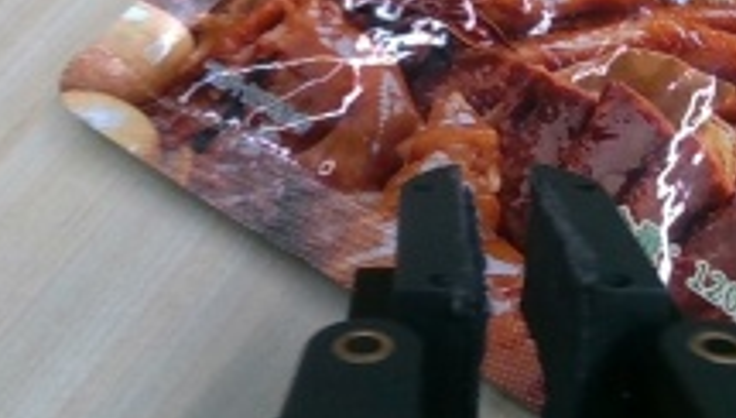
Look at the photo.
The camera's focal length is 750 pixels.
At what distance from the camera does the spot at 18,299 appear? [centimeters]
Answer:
14.8
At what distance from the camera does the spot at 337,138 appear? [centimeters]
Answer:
14.8
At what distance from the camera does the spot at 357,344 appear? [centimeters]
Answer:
7.4
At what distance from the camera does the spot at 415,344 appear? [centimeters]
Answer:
7.2
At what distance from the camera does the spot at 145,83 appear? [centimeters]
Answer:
15.5
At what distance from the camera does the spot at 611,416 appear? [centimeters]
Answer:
7.5
